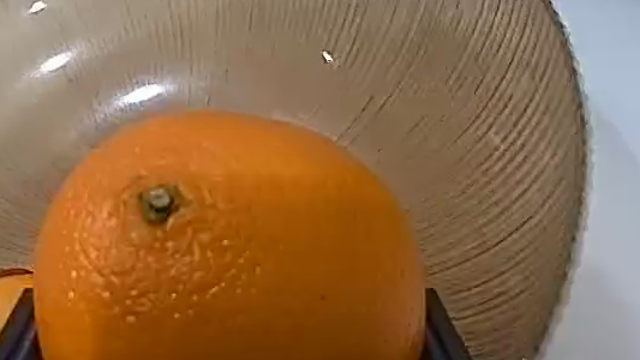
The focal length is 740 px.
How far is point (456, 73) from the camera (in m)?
0.208
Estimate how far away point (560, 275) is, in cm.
12.7
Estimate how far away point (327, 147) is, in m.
0.102
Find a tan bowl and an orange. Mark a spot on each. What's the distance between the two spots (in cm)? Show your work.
Tan bowl: at (347, 1), depth ≈ 24.9 cm
Orange: at (227, 273), depth ≈ 8.4 cm
Difference across the image ≈ 7.1 cm
Depth difference = 24.9 - 8.4 = 16.5 cm
Straight-line distance = √(difference across the image² + depth difference²) = √(7.1² + 16.5²) = 18.0 cm
